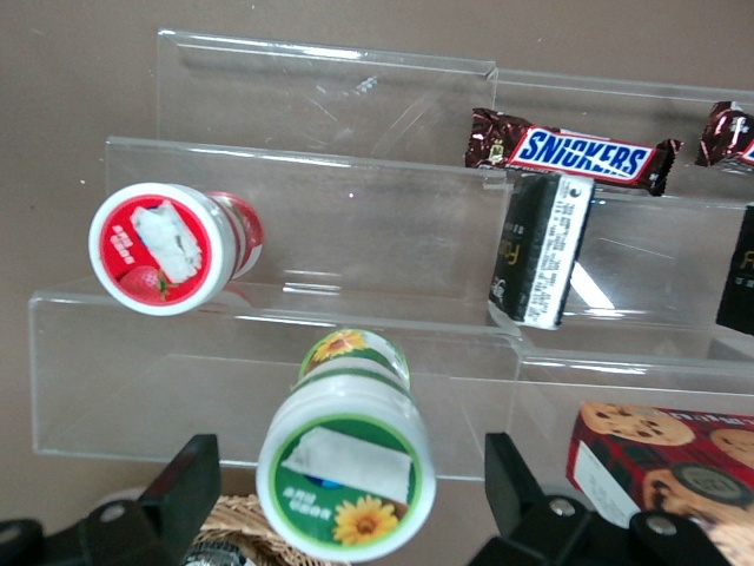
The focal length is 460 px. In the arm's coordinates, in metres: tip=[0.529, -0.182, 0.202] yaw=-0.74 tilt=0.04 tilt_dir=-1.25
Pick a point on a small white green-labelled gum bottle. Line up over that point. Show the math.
Small white green-labelled gum bottle: at (344, 471)
Spot straight below the gripper: (353, 439)
Gap right in the picture ≈ -0.002 m
Gap up in the picture ≈ 0.002 m
Picture right, in the arm's axes = (cos(yaw), sin(yaw)) = (cos(-0.74), sin(-0.74)) = (0.738, -0.674)
Picture up, in the arm's axes = (-sin(yaw), cos(yaw)) = (0.674, 0.738)
Move = gap right × picture right + gap up × picture up = -0.002 × (0.738, -0.674) + 0.002 × (0.674, 0.738) = (0.000, 0.003) m
New position = tip + move = (0.529, -0.182) + (0.000, 0.003) = (0.529, -0.179) m
Length of the move = √(0.000² + 0.003²) = 0.003 m
Already lined up (within 0.02 m)? 0.003 < 0.02, so yes
